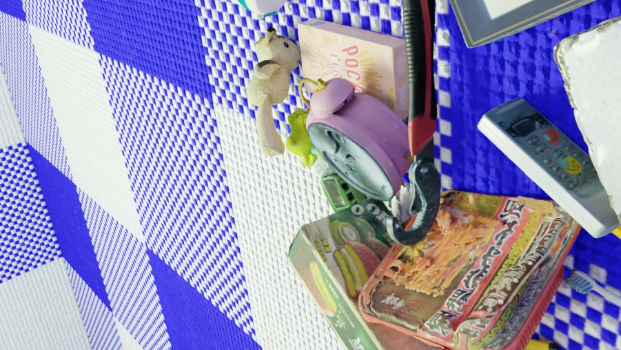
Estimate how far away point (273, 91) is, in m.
0.736
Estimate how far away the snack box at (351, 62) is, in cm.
70.1
